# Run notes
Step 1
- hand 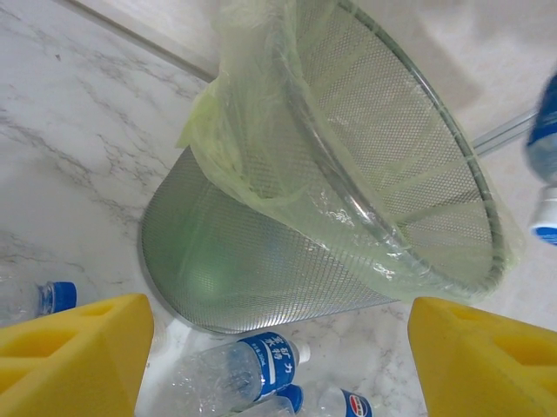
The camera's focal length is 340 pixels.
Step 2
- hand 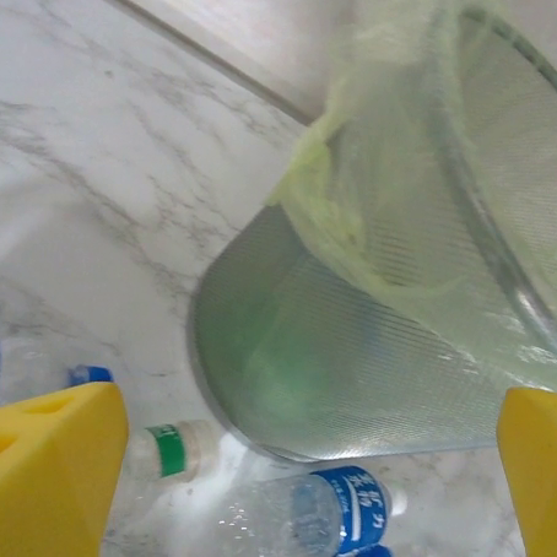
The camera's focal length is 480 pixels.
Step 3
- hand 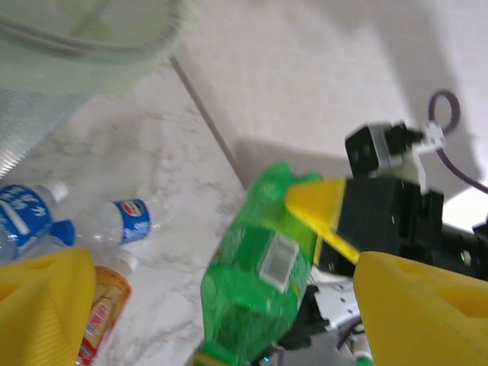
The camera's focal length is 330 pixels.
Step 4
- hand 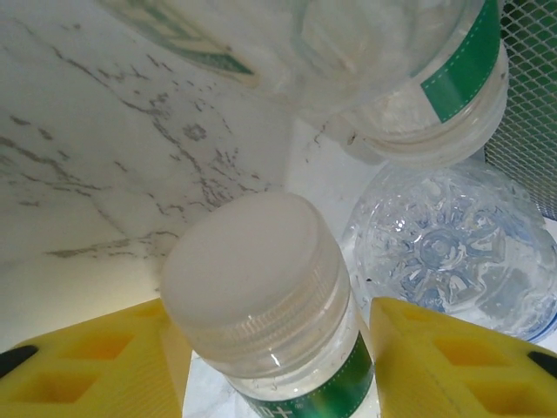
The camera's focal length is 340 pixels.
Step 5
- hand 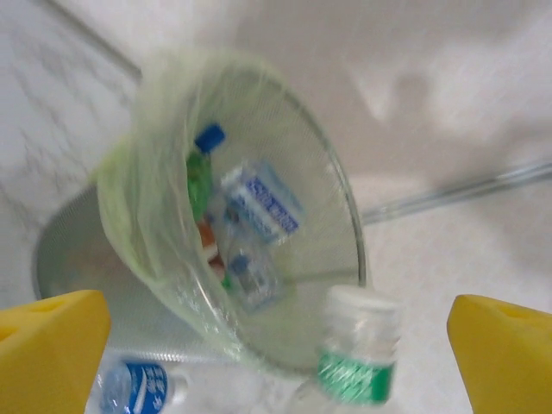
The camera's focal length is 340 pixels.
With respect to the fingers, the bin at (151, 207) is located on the left.
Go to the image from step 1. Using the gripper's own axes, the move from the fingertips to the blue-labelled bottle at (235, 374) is 4.5 centimeters to the left, 23.6 centimeters down and 14.1 centimeters forward.
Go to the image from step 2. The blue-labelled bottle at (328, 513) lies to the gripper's right.
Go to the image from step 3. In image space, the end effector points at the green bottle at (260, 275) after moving down.
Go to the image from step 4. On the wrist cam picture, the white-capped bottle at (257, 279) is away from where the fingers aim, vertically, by 2.6 centimeters up.
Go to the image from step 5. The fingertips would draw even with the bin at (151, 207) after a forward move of 10.1 centimeters.
